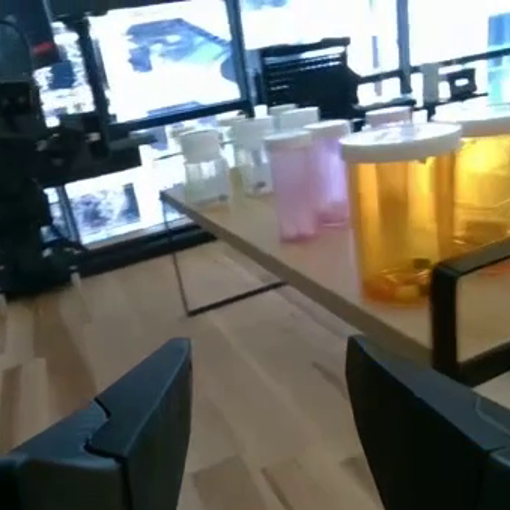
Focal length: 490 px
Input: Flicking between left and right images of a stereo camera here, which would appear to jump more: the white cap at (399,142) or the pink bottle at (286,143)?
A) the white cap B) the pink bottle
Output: A) the white cap
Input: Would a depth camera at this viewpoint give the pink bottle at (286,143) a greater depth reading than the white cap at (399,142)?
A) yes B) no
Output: A) yes
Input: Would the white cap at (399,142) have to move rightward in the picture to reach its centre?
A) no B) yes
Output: A) no
